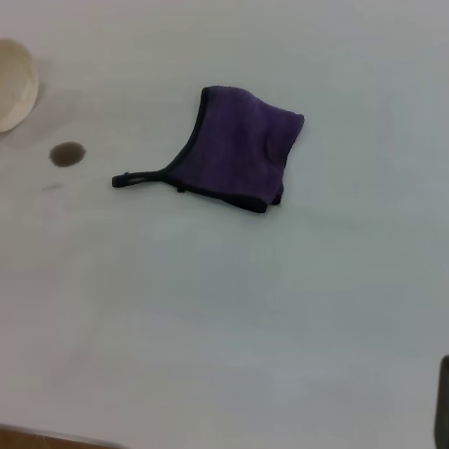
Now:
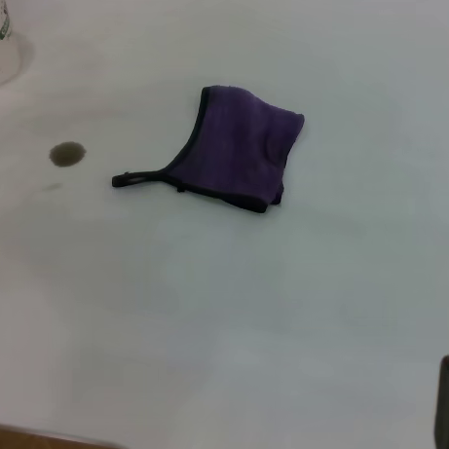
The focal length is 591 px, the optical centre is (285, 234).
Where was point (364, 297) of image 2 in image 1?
[364, 297]
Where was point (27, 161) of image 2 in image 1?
[27, 161]
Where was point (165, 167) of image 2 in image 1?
[165, 167]
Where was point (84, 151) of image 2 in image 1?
[84, 151]
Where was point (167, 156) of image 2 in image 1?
[167, 157]
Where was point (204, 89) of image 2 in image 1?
[204, 89]
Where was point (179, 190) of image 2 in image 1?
[179, 190]
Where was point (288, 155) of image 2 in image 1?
[288, 155]
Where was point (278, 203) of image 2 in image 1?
[277, 203]
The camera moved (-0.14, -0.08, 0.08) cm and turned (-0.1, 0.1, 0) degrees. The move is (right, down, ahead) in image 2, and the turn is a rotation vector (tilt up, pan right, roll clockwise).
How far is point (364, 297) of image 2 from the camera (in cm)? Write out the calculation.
Same point in image 1: (364, 297)
Lens distortion: small
Without the rotation = (364, 297) rotated by (0.1, -0.1, 0) degrees = (363, 296)
Shift in x = 363 - 364 = -1 px, too small to triangulate
Depth ≈ 51.3 cm
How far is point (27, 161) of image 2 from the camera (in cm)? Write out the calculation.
Same point in image 1: (27, 161)
Lens distortion: small
Without the rotation = (27, 161) rotated by (0.1, -0.1, 0) degrees = (26, 160)
Shift in x = 26 - 27 = -1 px, too small to triangulate
Depth ≈ 57.8 cm
